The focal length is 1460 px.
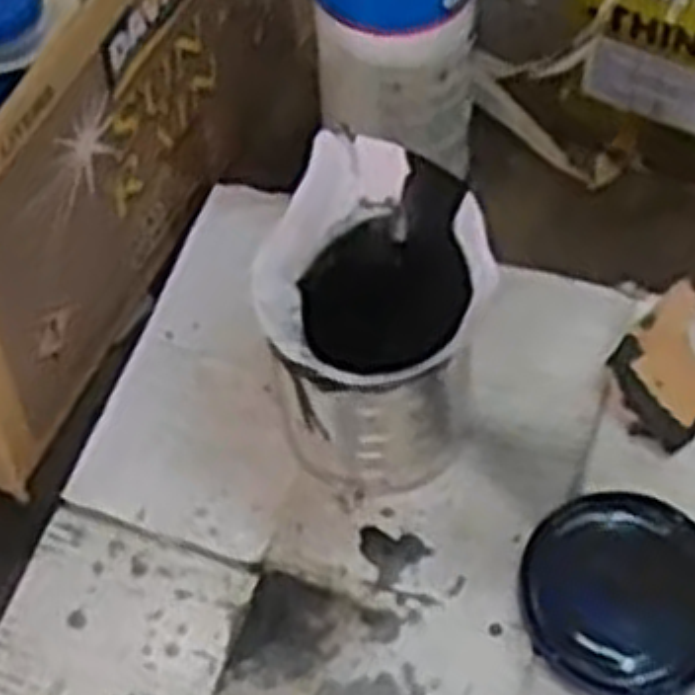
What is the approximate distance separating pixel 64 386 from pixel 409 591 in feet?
0.67

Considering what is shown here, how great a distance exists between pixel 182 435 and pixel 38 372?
0.08 metres

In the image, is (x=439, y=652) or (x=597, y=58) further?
(x=597, y=58)

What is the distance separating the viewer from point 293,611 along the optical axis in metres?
0.70

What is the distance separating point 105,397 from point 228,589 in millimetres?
143

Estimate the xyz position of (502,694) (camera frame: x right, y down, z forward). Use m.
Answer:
(0.071, 0.158, 0.670)

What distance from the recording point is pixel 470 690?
67.1 centimetres

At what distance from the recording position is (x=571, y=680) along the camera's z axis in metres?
0.68

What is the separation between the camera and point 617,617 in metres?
0.69

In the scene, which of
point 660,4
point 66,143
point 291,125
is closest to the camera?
point 66,143

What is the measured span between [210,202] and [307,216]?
15.0cm

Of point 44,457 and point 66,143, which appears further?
point 44,457

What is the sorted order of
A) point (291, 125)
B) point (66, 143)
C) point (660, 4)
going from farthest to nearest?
point (291, 125), point (660, 4), point (66, 143)

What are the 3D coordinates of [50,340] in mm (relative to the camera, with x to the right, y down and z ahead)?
(-146, -3, 720)

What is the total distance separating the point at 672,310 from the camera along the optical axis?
2.479ft

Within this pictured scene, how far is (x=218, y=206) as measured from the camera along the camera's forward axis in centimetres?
82.1

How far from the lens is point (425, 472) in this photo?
73.2 centimetres

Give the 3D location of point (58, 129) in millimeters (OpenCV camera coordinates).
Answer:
(-128, -96, 644)

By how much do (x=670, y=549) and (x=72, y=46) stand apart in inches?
14.24

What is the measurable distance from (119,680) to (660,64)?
42.2 centimetres

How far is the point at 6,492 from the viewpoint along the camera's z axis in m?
0.74

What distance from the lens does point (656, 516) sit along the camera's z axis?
704 millimetres

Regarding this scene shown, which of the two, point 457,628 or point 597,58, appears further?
point 597,58
